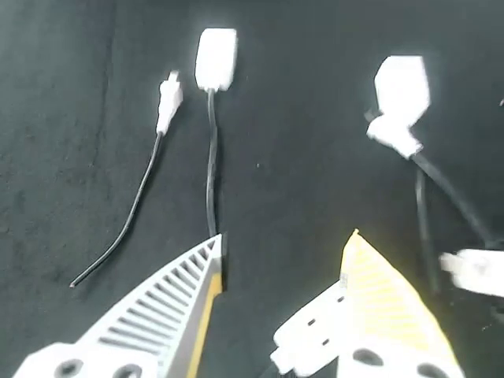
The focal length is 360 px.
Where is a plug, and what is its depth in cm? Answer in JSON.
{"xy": [216, 58], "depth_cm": 30.6}
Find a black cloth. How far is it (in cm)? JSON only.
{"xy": [305, 179], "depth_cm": 26.7}
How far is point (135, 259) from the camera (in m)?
0.24
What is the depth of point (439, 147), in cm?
28.1
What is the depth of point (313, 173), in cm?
26.9
